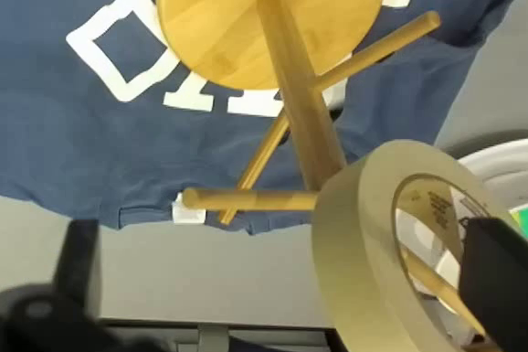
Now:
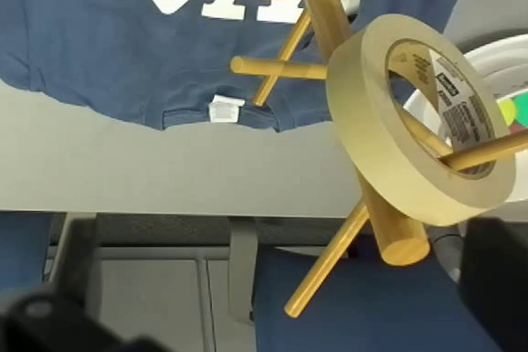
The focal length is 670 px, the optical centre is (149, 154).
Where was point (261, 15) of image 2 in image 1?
[232, 106]
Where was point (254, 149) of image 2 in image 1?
[223, 252]
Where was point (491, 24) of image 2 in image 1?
[492, 123]
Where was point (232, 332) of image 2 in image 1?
out of view
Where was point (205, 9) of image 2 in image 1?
[167, 98]
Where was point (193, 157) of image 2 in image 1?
[153, 259]
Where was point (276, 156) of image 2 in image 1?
[248, 260]
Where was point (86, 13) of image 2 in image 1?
[29, 98]
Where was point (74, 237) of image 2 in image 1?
on the gripper
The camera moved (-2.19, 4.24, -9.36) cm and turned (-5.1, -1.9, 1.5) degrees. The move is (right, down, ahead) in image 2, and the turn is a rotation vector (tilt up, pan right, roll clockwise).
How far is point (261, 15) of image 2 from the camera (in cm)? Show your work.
In image 1: (232, 106)
Lens distortion: small
Without the rotation = (232, 106) rotated by (5.1, 1.9, -1.5) degrees = (254, 43)
Disparity in y = 43 - 15 = 28 px
Pixels from centre = 43 - 154 = -111 px
Depth = (focal length * move down - pixels from centre * move ahead) / disparity = (670 * 4.24 - (-111) * (-9.36)) / 28 = (2840.8 - 1038.96) / 28 = 1801.84 / 28 = 64.4 cm
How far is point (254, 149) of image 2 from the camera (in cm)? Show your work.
In image 1: (223, 252)
Lens distortion: small
Without the rotation = (223, 252) rotated by (5.1, 1.9, -1.5) degrees = (247, 190)
Disparity in y = 190 - 149 = 41 px
Pixels from centre = 190 - 154 = 36 px
Depth = (focal length * move down - pixels from centre * move ahead) / disparity = (670 * 4.24 - 36 * (-9.36)) / 41 = (2840.8 - (-336.96)) / 41 = 3177.76 / 41 = 77.5 cm
